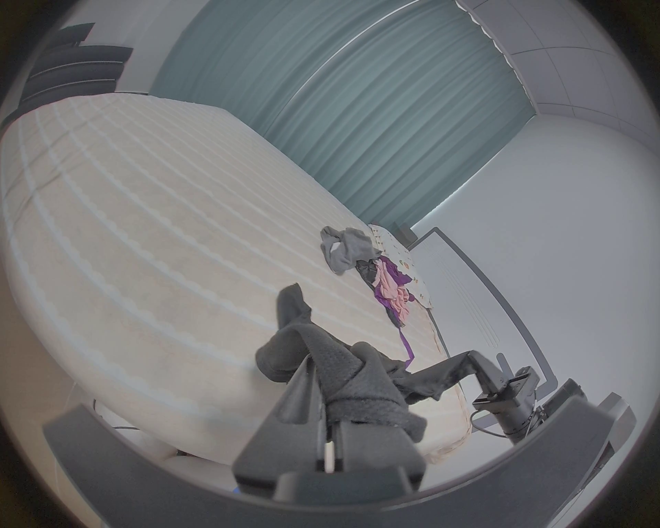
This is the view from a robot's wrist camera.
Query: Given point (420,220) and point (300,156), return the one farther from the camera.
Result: Point (420,220)
